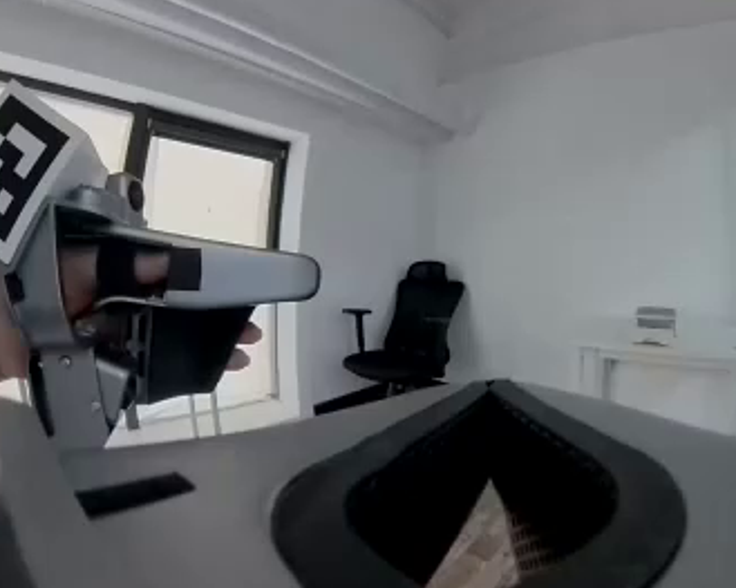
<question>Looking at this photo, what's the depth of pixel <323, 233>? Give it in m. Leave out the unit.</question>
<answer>2.20</answer>
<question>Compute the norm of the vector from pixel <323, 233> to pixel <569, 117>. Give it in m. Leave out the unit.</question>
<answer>1.76</answer>
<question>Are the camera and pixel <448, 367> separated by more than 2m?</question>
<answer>Yep</answer>
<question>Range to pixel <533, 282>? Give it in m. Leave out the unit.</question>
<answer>1.99</answer>
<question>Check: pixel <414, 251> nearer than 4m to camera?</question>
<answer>Yep</answer>
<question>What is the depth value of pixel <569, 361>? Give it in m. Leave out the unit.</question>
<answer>1.86</answer>
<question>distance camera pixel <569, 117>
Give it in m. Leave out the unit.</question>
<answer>1.65</answer>
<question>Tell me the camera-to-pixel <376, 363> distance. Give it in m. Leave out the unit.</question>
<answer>2.07</answer>
